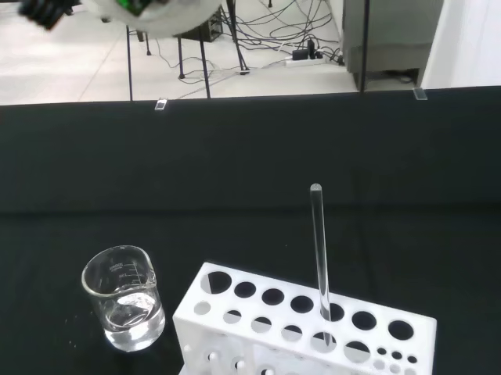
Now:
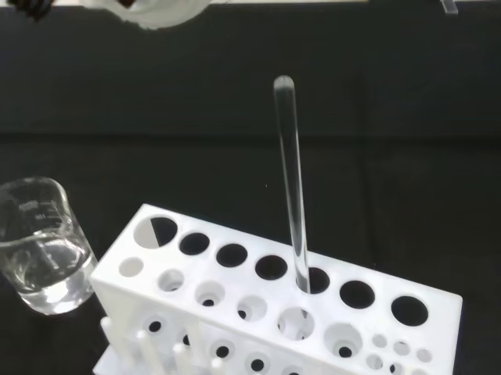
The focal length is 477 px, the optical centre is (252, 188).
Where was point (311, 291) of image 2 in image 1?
[332, 320]
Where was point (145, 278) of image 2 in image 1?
[213, 315]
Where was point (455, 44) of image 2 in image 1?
[427, 126]
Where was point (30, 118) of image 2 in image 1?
[91, 197]
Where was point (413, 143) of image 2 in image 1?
[399, 207]
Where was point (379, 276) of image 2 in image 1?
[378, 308]
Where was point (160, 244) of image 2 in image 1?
[215, 292]
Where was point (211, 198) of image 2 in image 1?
[244, 257]
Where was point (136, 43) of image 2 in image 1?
[169, 132]
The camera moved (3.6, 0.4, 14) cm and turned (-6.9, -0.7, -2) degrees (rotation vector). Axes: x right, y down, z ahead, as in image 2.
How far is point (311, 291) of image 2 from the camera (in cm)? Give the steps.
Same point in image 1: (332, 320)
Lens distortion: small
With the camera's turn undone = (332, 320) rotated by (6.9, 0.7, 2) degrees = (332, 263)
Shift in y = 263 - 291 = -28 px
Pixels from centre = 263 - 188 = 75 px
Depth = (focal length * move down - pixels from centre * move ahead) / shift = (477 * 0.4 - 75 * 14) / (-28) = (190.8 - 1050) / (-28) = -859.2 / (-28) = 30.7 cm
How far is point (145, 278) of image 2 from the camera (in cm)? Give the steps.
Same point in image 1: (213, 315)
Lens distortion: small
With the camera's turn undone = (213, 315) rotated by (6.9, 0.7, 2) degrees = (216, 254)
Shift in x = 216 - 145 = 71 px
Pixels from centre = 216 - 252 = -36 px
Depth = (focal length * move right - pixels from centre * move ahead) / shift = (477 * 3.6 - (-36) * 14) / 71 = (1717.2 - (-504)) / 71 = 2221.2 / 71 = 31.3 cm
